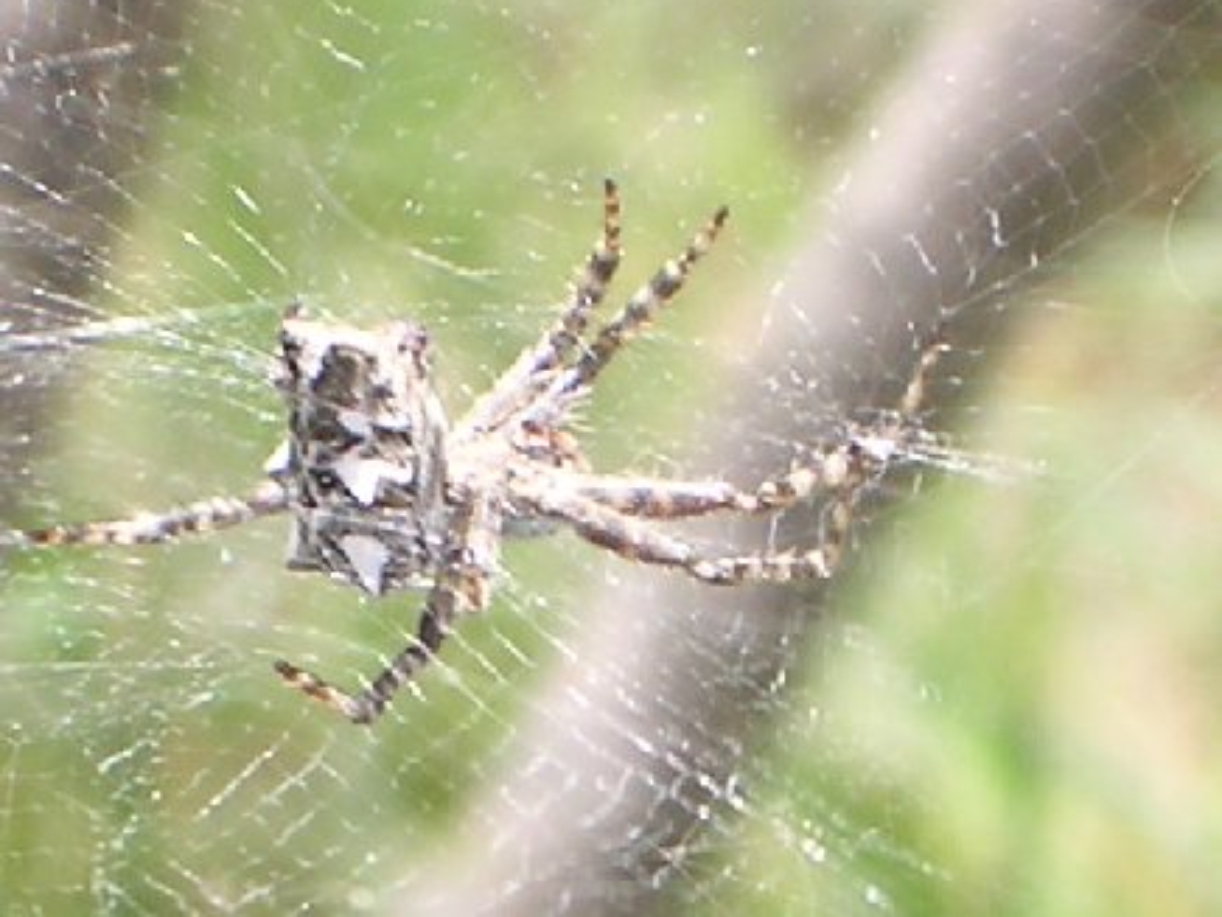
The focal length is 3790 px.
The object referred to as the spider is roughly 40 mm long.
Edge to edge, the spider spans 19 mm.
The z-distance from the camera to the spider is 171 mm.
